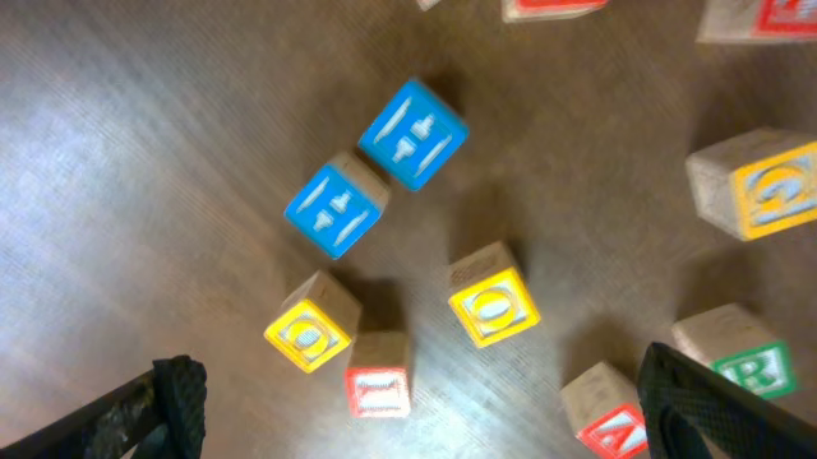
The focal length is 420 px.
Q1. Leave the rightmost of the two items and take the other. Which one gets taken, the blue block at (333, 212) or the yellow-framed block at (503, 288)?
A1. the blue block

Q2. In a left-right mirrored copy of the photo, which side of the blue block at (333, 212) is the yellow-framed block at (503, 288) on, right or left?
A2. left

